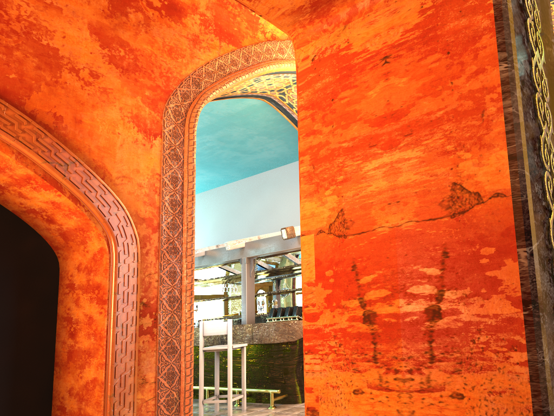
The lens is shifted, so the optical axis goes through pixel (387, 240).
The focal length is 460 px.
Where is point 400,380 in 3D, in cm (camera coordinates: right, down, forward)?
(6, 56, 187)

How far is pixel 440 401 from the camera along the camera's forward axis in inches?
69.3

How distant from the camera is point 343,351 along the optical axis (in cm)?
204

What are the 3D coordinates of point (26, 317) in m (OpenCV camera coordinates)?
(-2.88, 0.61, 3.68)

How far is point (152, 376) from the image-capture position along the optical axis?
3.65m

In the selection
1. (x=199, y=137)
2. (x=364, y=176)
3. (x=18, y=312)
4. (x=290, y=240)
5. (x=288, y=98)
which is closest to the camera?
(x=364, y=176)

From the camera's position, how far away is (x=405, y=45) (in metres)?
2.02

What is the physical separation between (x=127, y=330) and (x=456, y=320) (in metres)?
2.85

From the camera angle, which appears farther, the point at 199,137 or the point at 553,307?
the point at 199,137

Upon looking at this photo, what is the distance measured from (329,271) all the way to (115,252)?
2.27m

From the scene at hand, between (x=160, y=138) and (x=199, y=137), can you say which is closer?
(x=160, y=138)

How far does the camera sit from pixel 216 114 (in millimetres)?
7055

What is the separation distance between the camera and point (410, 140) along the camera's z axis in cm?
195

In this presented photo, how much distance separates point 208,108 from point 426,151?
19.4 feet

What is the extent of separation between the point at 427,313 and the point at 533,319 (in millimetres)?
418

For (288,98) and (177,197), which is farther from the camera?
(288,98)

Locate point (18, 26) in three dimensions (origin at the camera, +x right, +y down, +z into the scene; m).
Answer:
(-2.58, -1.49, 3.19)

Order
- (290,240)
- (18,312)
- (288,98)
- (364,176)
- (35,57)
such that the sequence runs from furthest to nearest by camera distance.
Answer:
(290,240) → (288,98) → (18,312) → (35,57) → (364,176)

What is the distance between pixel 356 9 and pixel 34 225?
3280 millimetres

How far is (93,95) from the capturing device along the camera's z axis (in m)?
3.54

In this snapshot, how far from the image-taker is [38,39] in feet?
10.8

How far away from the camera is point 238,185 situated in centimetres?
1038

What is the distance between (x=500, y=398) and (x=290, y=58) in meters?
4.91
